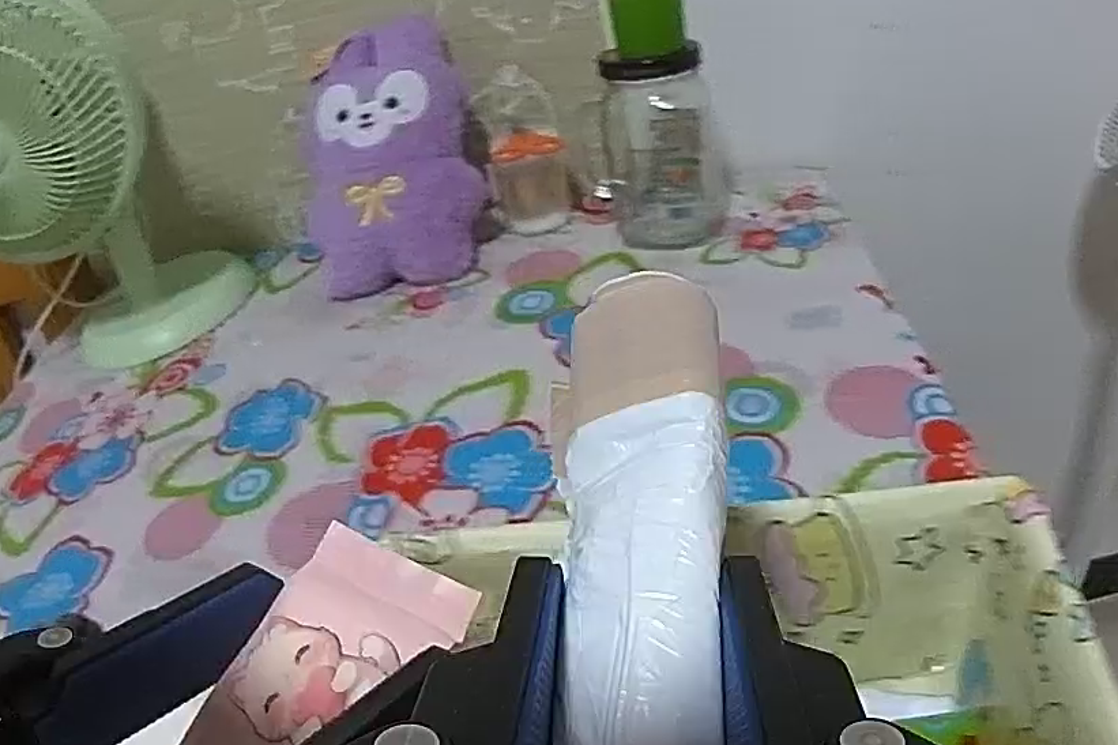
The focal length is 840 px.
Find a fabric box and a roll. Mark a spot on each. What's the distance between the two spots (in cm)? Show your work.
Fabric box: at (996, 530), depth ≈ 22.4 cm
Roll: at (642, 530), depth ≈ 11.6 cm
Gap across the image ≈ 10.6 cm
Depth gap = 22.4 - 11.6 = 10.8 cm
Total distance = √(gap across the image² + depth gap²) = √(10.6² + 10.8²) = 15.1 cm
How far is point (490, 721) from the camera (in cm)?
8.3
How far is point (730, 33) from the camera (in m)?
0.652
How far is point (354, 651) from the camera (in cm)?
13.8
